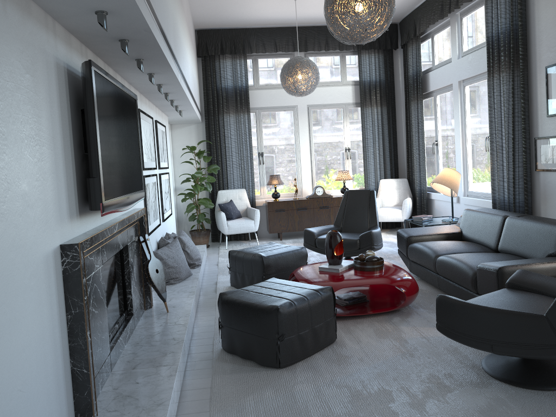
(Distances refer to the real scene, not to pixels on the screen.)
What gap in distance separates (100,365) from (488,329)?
190 cm

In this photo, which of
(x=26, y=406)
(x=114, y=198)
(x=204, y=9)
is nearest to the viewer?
(x=26, y=406)

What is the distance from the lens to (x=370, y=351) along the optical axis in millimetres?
2973

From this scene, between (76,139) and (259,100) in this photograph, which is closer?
(76,139)

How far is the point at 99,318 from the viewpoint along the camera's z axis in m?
2.38

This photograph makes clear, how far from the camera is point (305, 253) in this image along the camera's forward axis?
4.63m

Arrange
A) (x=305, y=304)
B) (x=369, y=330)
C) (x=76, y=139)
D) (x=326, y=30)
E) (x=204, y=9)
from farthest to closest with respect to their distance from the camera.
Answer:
(x=326, y=30) → (x=204, y=9) → (x=369, y=330) → (x=305, y=304) → (x=76, y=139)

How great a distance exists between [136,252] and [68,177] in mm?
1379

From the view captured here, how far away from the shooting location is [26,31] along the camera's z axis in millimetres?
1791

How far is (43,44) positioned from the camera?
196 centimetres

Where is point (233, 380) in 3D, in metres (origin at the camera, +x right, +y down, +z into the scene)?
(-0.25, 1.07, 2.68)

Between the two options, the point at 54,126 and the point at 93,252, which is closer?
the point at 54,126

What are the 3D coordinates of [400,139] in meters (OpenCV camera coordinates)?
(2.02, -0.82, 7.93)

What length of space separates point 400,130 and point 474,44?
7.56 ft

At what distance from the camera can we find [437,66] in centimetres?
673

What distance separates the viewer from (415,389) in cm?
245

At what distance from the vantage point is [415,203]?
756 cm

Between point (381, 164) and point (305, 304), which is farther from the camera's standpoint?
point (381, 164)

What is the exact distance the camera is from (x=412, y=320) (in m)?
3.44

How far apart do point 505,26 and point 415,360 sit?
3.72 meters

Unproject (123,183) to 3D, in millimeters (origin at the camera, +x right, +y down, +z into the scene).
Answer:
(-885, -34, 2757)

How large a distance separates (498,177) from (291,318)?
336cm

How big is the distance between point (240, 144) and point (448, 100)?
3098 millimetres
